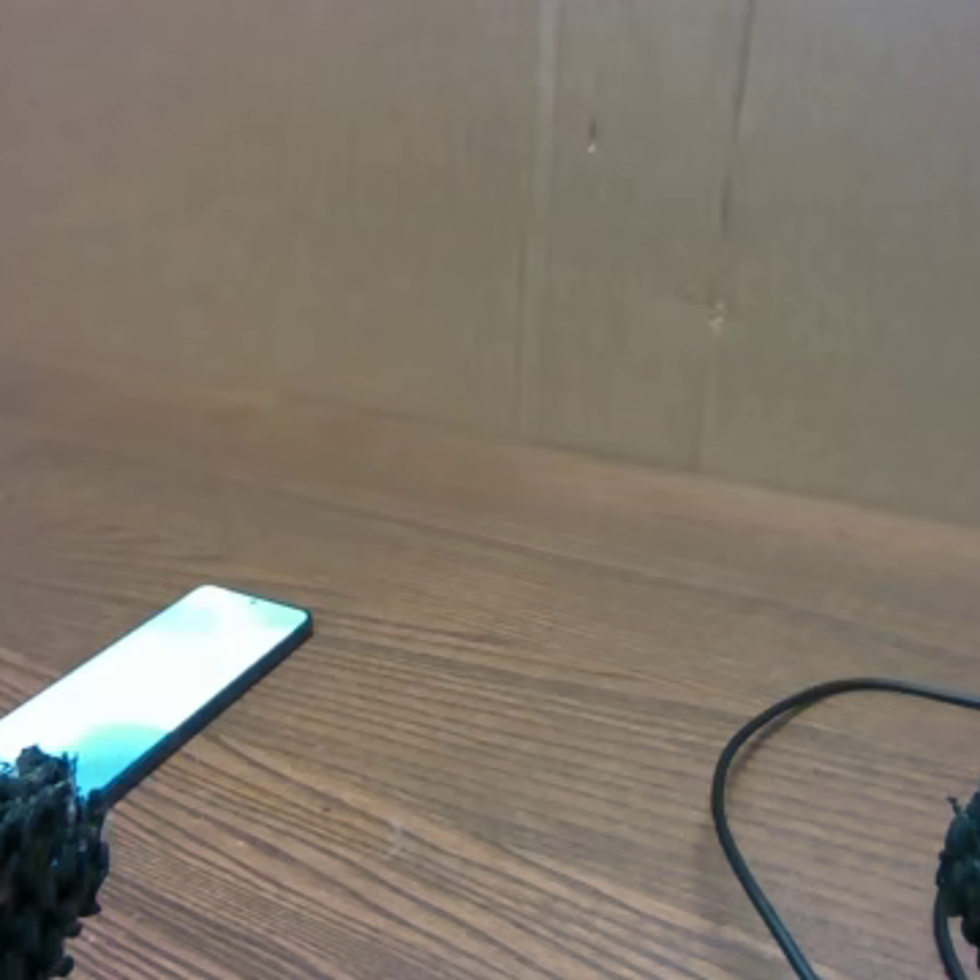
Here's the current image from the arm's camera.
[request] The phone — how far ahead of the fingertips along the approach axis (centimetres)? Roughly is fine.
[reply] 24 cm
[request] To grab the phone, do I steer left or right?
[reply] left
